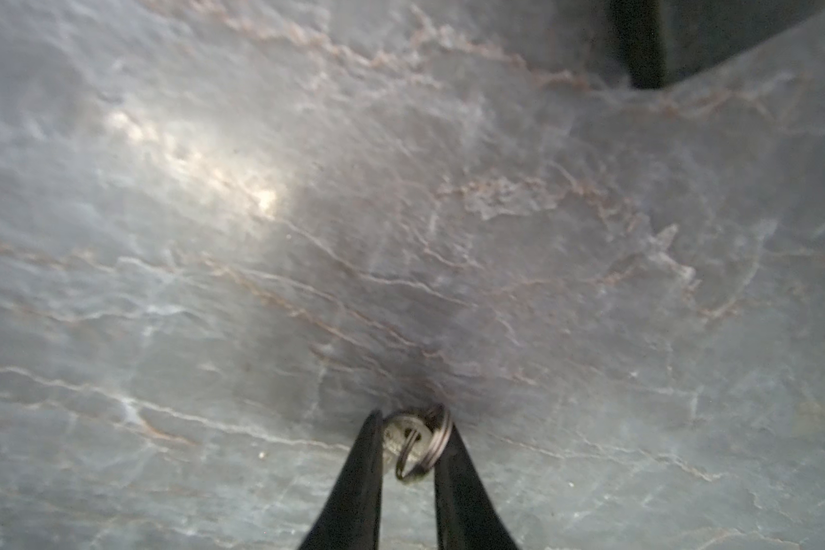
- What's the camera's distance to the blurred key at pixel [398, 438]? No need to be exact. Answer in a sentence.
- The blurred key at pixel [398, 438] lies at roughly 0.10 m from the camera.
